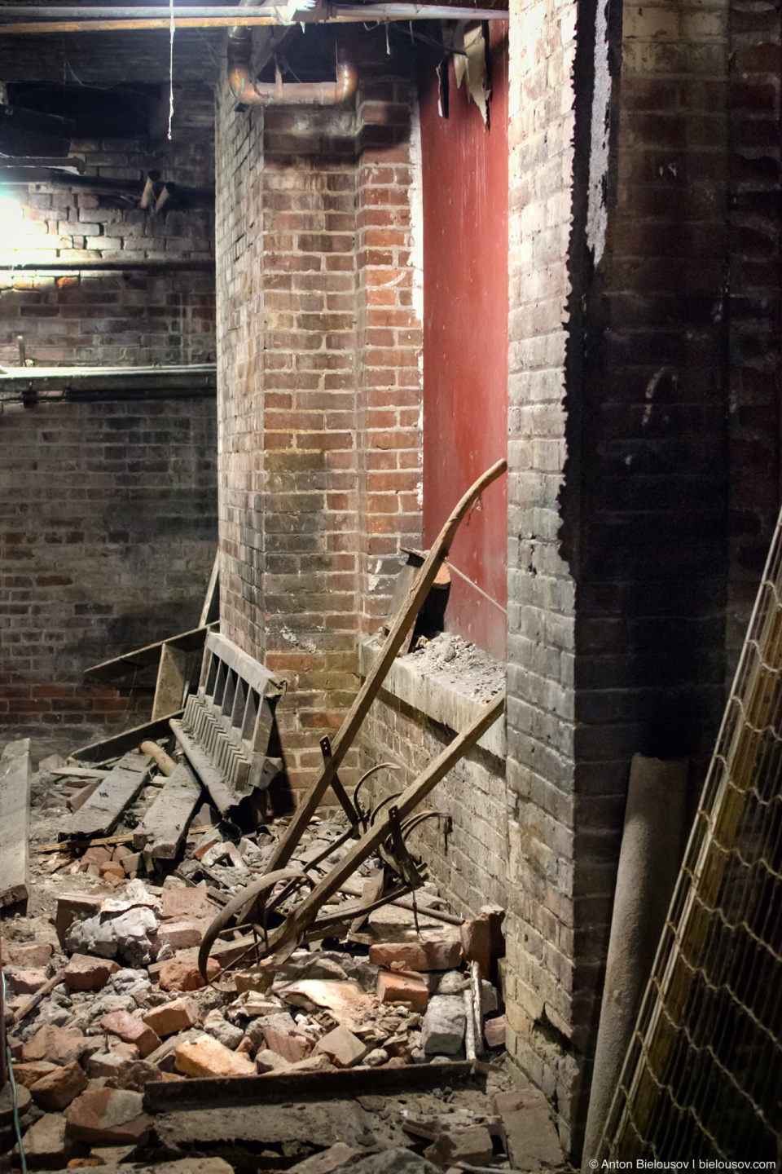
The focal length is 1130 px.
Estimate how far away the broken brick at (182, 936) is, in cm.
413.3
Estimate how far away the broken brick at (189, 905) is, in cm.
447.7
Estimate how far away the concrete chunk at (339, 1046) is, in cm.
330.1
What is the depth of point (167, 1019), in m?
3.502
